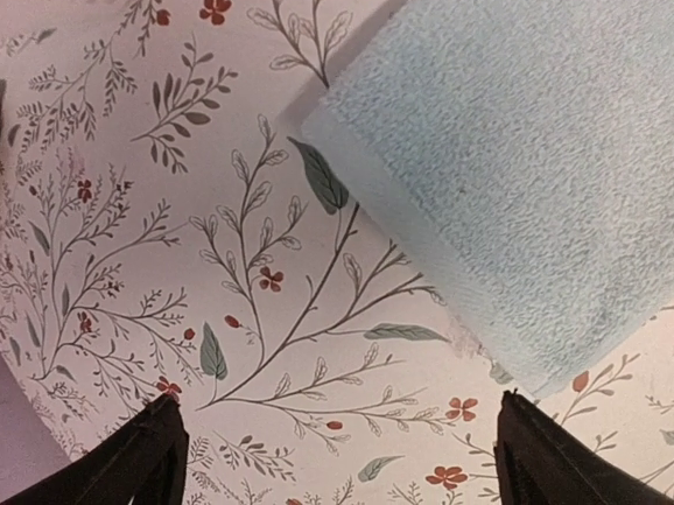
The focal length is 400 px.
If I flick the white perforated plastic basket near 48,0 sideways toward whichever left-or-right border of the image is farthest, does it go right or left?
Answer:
Right.
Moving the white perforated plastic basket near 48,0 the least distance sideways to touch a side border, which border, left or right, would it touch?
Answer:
Left.
